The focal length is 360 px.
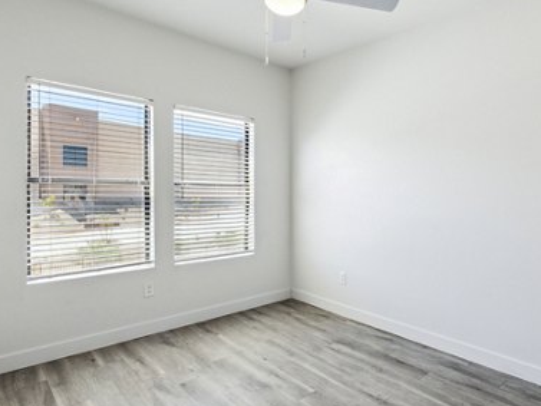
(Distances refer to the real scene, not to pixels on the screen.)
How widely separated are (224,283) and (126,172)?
1422mm

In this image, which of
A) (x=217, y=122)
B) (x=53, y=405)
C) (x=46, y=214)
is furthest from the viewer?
(x=217, y=122)

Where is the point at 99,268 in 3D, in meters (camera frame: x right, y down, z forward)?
(-1.34, 0.52, 3.16)

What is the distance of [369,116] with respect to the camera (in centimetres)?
332

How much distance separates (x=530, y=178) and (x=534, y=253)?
19.9 inches

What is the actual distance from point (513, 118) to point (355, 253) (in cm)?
184

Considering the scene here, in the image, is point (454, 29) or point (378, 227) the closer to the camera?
point (454, 29)

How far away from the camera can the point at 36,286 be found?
2.86 meters

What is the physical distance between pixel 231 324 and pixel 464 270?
213 centimetres

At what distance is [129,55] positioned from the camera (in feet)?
10.3

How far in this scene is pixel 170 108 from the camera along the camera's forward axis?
338 cm

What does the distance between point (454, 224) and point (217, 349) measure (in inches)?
83.5

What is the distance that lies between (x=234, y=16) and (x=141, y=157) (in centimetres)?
144

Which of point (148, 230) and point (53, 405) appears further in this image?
point (148, 230)

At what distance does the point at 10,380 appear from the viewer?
8.82 feet

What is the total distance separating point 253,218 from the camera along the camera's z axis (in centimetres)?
402

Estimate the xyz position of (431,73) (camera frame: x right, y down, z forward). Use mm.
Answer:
(1341, -1074, 2786)

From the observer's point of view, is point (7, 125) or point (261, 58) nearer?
point (7, 125)

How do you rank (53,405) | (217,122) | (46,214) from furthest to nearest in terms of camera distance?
1. (217,122)
2. (46,214)
3. (53,405)

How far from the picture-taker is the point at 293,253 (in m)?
4.29

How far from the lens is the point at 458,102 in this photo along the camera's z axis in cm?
261

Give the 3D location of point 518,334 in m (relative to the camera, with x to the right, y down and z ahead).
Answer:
(1.73, 0.92, 2.34)

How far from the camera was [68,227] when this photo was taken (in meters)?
3.00
